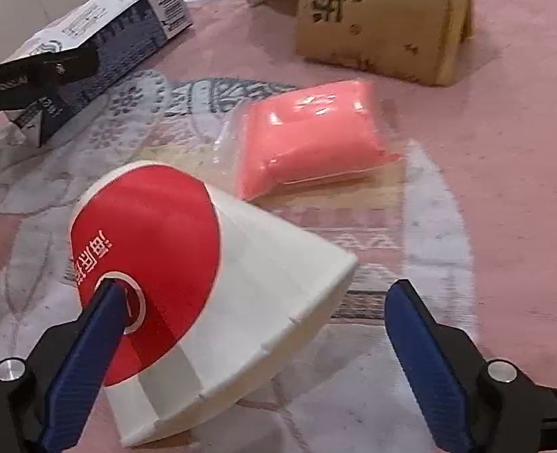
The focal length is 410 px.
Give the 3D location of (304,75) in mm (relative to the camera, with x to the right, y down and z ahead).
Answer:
(13, -75, 197)

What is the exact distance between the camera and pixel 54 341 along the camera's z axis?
0.08 m

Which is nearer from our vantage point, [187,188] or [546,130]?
[187,188]

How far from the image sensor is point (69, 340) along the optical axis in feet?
0.27

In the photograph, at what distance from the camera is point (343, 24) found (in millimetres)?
175

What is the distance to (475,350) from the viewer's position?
0.270 ft

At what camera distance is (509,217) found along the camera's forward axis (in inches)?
5.30

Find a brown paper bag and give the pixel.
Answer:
(381, 23)

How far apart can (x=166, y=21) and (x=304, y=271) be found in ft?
0.66

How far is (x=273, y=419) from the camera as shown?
121 mm

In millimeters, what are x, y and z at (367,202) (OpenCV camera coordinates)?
(33, -9, 153)

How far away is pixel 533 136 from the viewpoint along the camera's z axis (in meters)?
0.15

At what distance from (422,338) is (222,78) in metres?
0.17

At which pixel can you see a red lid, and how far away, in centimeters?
(207, 285), 10.7 centimeters

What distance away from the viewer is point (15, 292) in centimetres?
16.8

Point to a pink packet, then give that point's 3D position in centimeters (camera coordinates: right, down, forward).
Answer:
(308, 138), at (1.1, -3.1, 14.5)

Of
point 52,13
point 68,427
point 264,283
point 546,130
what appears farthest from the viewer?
point 52,13

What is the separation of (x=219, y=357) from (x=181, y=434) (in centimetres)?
4.7

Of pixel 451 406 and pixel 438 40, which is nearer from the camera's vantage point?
pixel 451 406
